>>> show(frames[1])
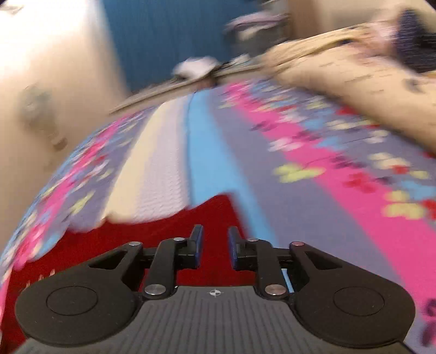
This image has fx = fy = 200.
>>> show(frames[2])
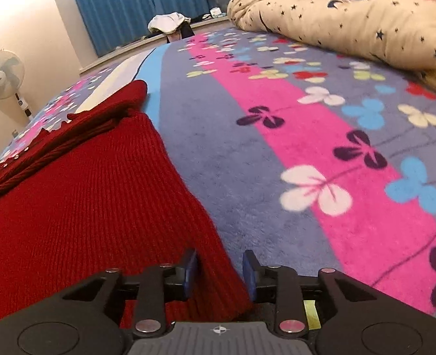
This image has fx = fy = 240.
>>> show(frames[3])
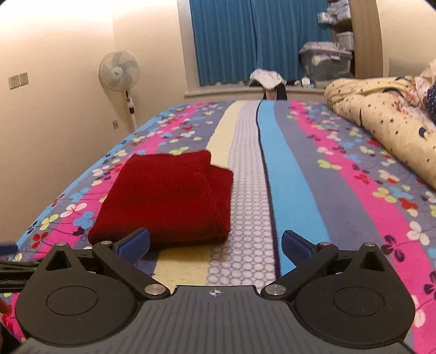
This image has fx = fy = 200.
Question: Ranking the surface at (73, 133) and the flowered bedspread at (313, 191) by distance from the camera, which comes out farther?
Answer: the surface at (73, 133)

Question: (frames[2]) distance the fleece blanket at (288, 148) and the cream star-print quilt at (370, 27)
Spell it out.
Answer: forty-one centimetres

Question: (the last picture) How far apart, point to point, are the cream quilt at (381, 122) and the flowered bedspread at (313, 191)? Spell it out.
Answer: fifty-eight centimetres

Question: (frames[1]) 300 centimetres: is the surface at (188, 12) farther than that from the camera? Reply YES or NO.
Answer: NO

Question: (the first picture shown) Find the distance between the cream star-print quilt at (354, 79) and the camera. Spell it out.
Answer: forty-seven centimetres

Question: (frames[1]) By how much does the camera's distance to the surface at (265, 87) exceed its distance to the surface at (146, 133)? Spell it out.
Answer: twenty-five centimetres

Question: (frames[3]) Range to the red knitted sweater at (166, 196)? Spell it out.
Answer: thirty-five centimetres

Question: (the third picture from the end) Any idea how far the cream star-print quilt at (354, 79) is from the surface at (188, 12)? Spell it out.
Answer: two hundred seventeen centimetres

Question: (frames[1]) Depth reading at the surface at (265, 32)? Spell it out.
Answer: one hundred fifty-three centimetres

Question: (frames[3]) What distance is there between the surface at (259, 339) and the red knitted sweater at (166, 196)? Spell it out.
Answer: thirty-two centimetres

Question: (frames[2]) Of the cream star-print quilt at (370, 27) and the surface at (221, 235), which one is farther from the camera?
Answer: the cream star-print quilt at (370, 27)

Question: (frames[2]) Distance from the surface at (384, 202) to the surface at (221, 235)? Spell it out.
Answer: fourteen centimetres

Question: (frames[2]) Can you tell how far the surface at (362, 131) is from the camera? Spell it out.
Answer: twenty-four centimetres

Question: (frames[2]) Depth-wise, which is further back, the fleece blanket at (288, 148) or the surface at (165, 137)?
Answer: the surface at (165, 137)

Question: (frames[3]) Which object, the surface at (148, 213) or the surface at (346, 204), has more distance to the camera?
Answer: the surface at (346, 204)

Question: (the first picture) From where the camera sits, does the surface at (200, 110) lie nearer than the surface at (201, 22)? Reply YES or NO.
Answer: YES

